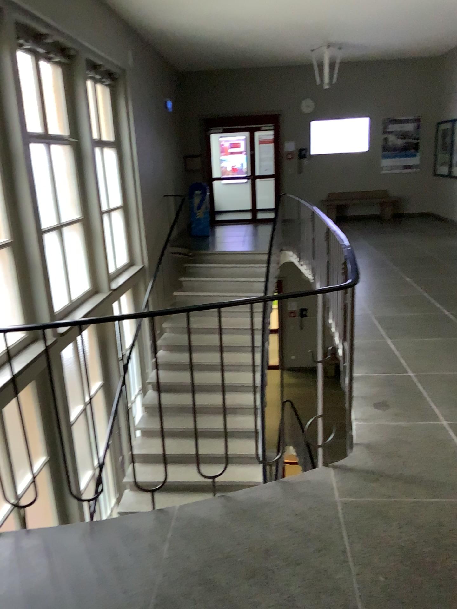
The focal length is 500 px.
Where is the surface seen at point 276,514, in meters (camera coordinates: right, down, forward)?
(0.21, 0.93, 2.18)

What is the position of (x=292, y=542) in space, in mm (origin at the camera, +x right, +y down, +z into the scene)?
(261, 978, 2014)

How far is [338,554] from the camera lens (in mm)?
1944

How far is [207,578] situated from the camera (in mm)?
1857

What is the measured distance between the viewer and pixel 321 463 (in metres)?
2.51

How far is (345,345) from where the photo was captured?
3.42m

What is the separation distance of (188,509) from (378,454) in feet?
3.35

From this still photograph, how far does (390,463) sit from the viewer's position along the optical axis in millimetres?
2494

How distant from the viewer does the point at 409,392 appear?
3.25 meters

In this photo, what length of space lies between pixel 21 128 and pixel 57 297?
4.96ft

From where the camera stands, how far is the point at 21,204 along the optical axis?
167 inches

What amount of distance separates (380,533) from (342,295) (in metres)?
1.72

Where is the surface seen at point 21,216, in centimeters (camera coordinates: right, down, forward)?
(-174, -69, 426)

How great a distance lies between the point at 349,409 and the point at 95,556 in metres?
1.69

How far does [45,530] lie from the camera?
2.13 m

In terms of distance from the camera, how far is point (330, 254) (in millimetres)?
4262
